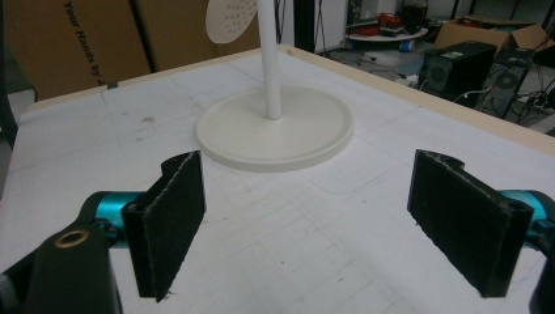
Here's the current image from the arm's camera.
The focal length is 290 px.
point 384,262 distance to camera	0.213 meters
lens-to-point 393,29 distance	2.725 meters
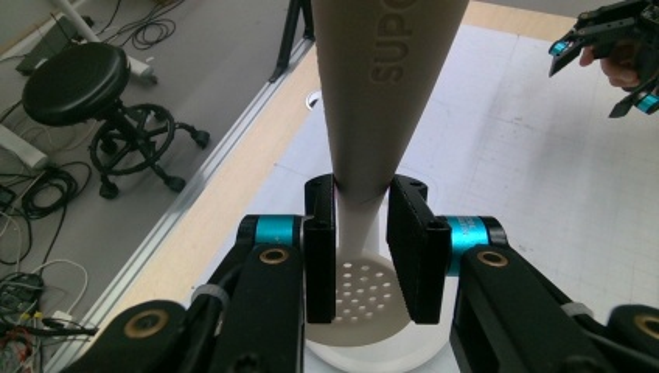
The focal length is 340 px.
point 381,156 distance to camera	0.087 meters
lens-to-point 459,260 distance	0.077 meters
